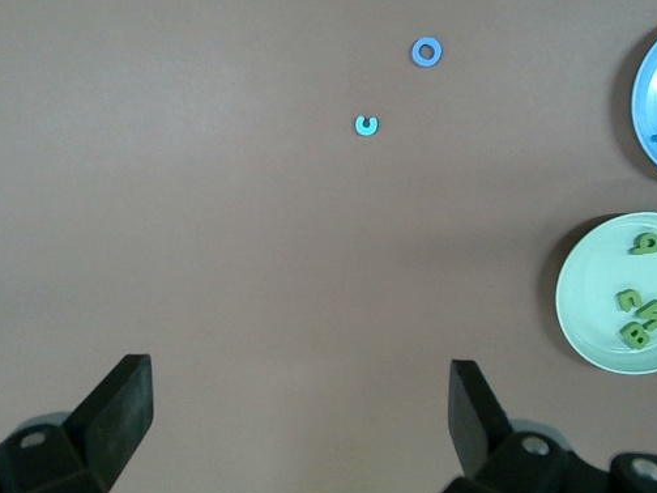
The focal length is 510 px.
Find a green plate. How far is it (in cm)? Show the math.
Pixel: (647, 258)
Opposite edges: (640, 213), (640, 373)
Apparent size = 373 - 213 = 160 px
True size ≈ 19.6 cm
Distance = focal length · true size / apparent size = 510 · 19.6 / 160 = 62.5 cm
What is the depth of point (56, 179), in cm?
61.6
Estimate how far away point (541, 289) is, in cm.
62.0
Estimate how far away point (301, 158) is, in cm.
60.6
